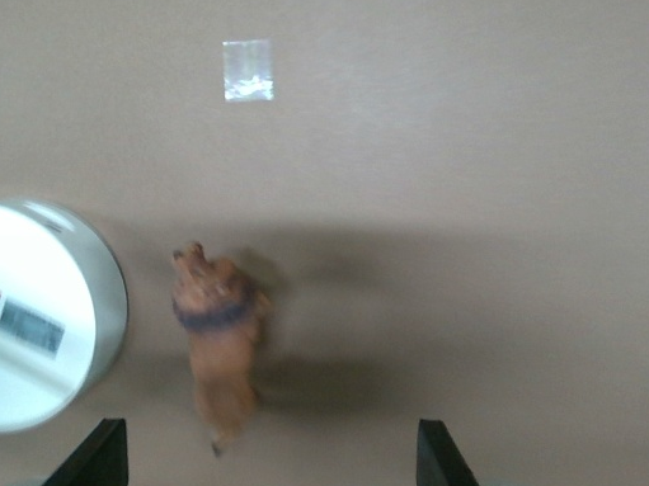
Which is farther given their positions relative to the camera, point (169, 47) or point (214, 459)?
point (214, 459)

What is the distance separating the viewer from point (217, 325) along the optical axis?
210 millimetres

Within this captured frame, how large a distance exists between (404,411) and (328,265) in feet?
0.31

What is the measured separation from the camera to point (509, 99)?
0.821 ft

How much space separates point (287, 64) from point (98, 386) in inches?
8.31

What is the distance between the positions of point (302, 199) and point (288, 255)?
0.03 metres

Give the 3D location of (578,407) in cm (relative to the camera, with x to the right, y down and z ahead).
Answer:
(13.9, 9.1, 27.3)

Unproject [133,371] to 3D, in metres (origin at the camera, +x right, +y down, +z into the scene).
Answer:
(-0.110, 0.074, 0.279)

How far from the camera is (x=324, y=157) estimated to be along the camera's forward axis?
257 mm

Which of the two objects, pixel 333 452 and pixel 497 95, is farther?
pixel 333 452

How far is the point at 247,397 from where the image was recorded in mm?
247

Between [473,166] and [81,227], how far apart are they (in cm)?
20.9

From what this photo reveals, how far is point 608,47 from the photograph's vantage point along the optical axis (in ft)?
0.80

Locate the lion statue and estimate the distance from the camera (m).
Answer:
[217,347], 0.223 m

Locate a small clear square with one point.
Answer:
(247, 67)

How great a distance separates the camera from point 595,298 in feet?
0.87

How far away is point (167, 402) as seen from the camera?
0.921 ft

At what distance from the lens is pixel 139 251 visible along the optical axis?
26.8cm
